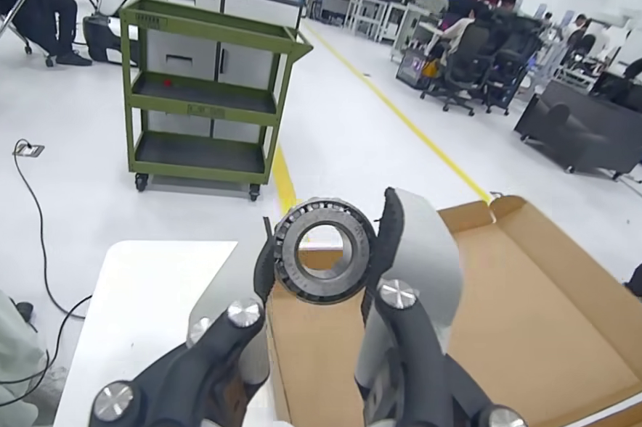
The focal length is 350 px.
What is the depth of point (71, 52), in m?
2.58
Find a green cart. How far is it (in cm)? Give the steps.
Location: (179, 154)
Endpoints: (187, 177), (219, 13)
Size in pixels = sqrt((219 - 187)^2 + (177 - 13)^2) = 167 px
Actual size ≈ 73.9 cm
Distance = focal length * actual size / size in pixels = 350 * 73.9 / 167 = 154.9 cm
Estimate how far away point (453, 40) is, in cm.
361.7
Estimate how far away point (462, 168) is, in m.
2.56
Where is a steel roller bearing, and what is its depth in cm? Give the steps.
Location: (334, 285)
Endpoints: (324, 199), (324, 303)
Size in pixels = 303 - 199 = 104 px
Actual size ≈ 3.6 cm
Distance = focal length * actual size / size in pixels = 350 * 3.6 / 104 = 12.1 cm
